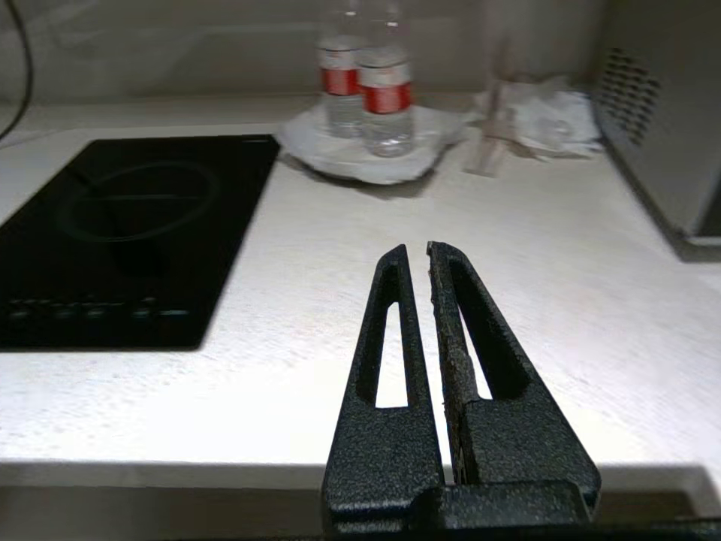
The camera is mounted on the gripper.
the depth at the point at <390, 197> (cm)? 61.5cm.
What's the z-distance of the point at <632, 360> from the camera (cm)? 39.8cm.
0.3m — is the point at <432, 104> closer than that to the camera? Nope.
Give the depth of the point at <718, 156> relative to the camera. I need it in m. 0.433m.
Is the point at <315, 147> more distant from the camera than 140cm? Nope.
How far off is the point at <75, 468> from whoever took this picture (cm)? 37.4cm.
